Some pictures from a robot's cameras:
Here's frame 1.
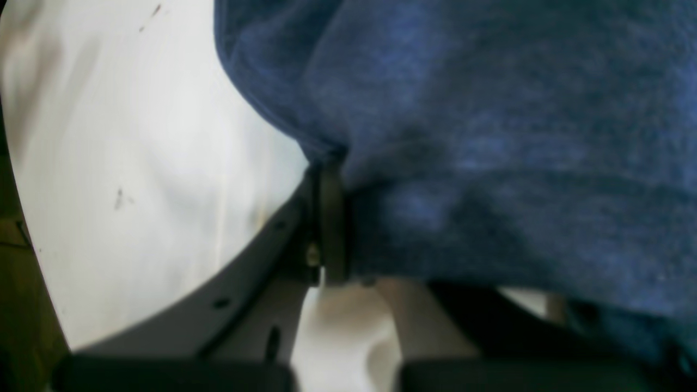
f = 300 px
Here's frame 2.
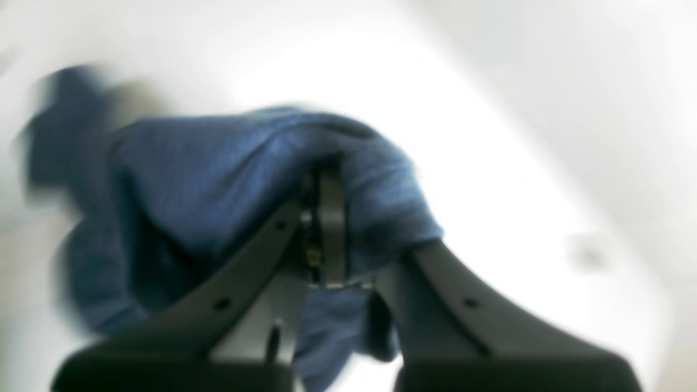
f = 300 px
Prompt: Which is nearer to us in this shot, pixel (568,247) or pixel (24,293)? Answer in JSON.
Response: {"result": "pixel (24,293)"}

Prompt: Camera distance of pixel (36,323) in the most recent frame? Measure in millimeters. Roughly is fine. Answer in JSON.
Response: {"result_mm": 249}

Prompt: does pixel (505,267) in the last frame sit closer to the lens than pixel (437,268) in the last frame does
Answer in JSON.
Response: {"result": false}

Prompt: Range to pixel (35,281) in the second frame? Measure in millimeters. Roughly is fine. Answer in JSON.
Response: {"result_mm": 256}

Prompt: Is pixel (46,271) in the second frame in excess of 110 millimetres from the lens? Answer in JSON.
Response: {"result": true}

